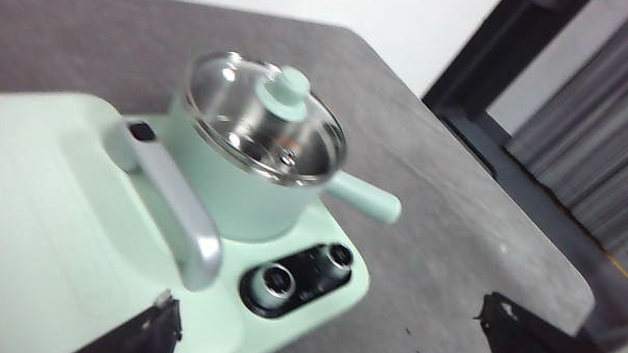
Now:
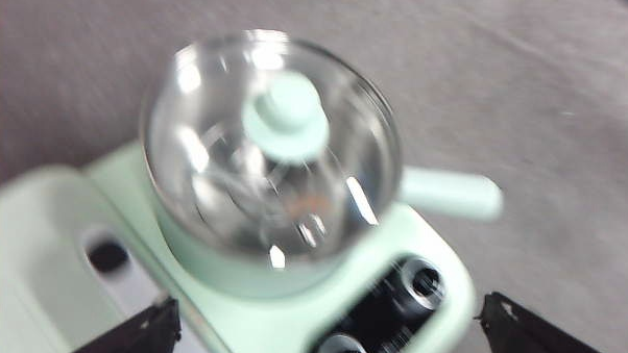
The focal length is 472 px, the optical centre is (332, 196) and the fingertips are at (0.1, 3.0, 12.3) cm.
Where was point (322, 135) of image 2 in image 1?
[303, 115]
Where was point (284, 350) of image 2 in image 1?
[228, 267]
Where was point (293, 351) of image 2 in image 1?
[234, 270]
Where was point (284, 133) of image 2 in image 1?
[281, 102]
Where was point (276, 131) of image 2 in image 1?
[276, 100]
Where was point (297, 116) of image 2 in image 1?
[296, 89]
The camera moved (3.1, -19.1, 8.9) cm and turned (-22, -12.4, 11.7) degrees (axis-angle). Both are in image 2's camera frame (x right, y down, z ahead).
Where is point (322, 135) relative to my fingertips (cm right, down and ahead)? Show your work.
Match in image 1: (303, 115)
Lens distortion: small
With the camera's turn undone = (303, 115) rotated by (22, 12.4, -11.7) degrees = (370, -99)
Shift in y = -99 - 135 = -234 px
Pixels from centre = -99 - 196 = -295 px
Depth = (focal length * move down - pixels from centre * move ahead) / shift = (472 * (-19.1) - (-295) * 8.9) / (-234) = (-9015.2 - (-2625.5)) / (-234) = -6389.7 / (-234) = 27.3 cm
Right of the camera = (x - centre x) * depth / focal length = (322 - 332) * 27.3 / 472 = -0.6 cm
Down from the camera = (y - centre y) * depth / focal length = (135 - 196) * 27.3 / 472 = -3.5 cm
From the fingertips = (right, down, depth) - fingertips = (-0.6, -3.5, 27.3) - (0.1, 3.0, 12.3) = (-0.7, -6.5, 15.0) cm
Between the fingers? no
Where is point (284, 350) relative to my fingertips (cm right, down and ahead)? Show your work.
Match in image 1: (228, 267)
Lens distortion: small
With the camera's turn undone = (228, 267) rotated by (22, 12.4, -11.7) degrees = (329, 93)
Shift in y = 93 - 350 = -257 px
Pixels from centre = 93 - 196 = -103 px
Depth = (focal length * move down - pixels from centre * move ahead) / shift = (472 * (-19.1) - (-103) * 8.9) / (-257) = (-9015.2 - (-916.7)) / (-257) = -8098.5 / (-257) = 31.5 cm
Right of the camera = (x - centre x) * depth / focal length = (284 - 332) * 31.5 / 472 = -3.2 cm
Down from the camera = (y - centre y) * depth / focal length = (350 - 196) * 31.5 / 472 = 10.3 cm
From the fingertips = (right, down, depth) - fingertips = (-3.2, 10.3, 31.5) - (0.1, 3.0, 12.3) = (-3.3, 7.3, 19.2) cm
Between the fingers? no
